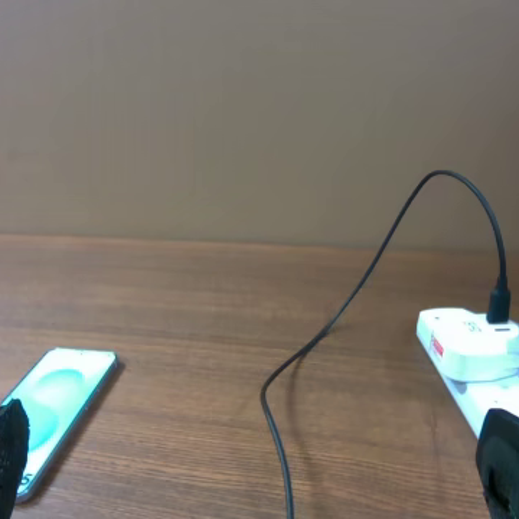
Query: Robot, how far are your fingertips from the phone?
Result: 12.9 inches.
